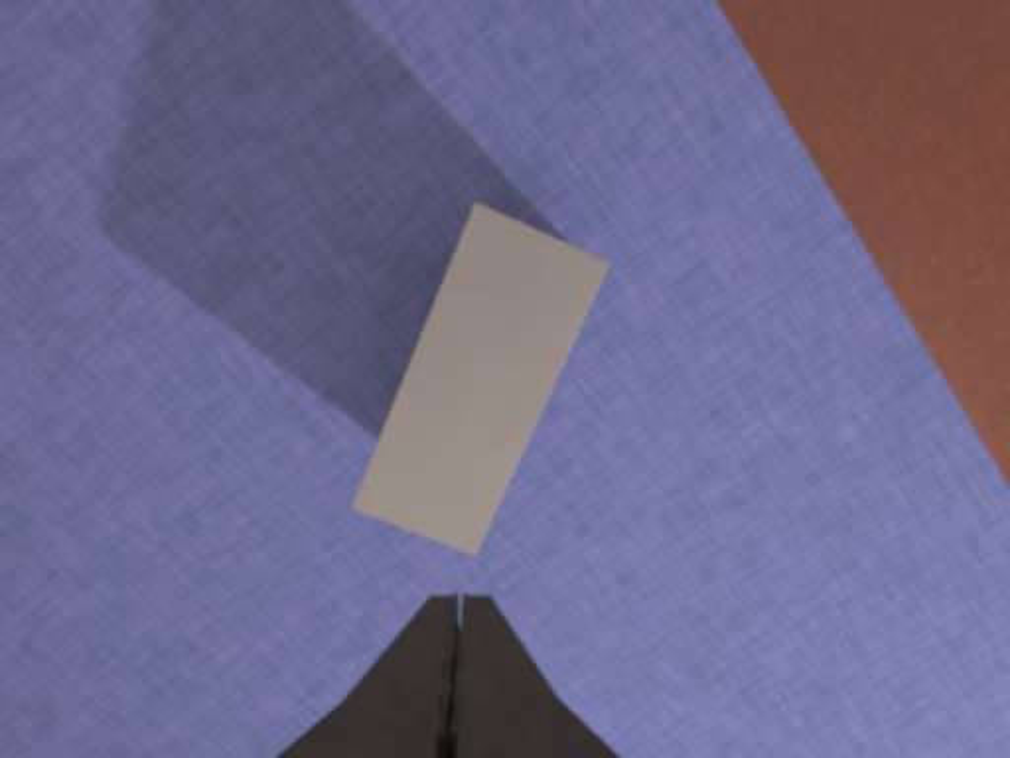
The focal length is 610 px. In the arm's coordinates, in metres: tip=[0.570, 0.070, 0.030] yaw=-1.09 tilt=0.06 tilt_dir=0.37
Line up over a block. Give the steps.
Block: at (478, 379)
Spot straight below the gripper: (477, 424)
Gap right in the image ≈ 0.001 m
Gap up in the image ≈ 0.015 m
Image right, in the arm's axes = (cos(yaw), sin(yaw)) = (cos(-1.09), sin(-1.09)) = (0.462, -0.887)
Image up, in the arm's axes = (-sin(yaw), cos(yaw)) = (0.887, 0.462)
Move = gap right × image right + gap up × image up = 0.001 × (0.462, -0.887) + 0.015 × (0.887, 0.462) = (0.014, 0.006) m
Target = tip + move = (0.570, 0.070) + (0.014, 0.006) = (0.584, 0.076) m
Length of the move = √(0.014² + 0.006²) = 0.015 m
Lined up already (within 0.02 m)? 0.015 < 0.02, so yes
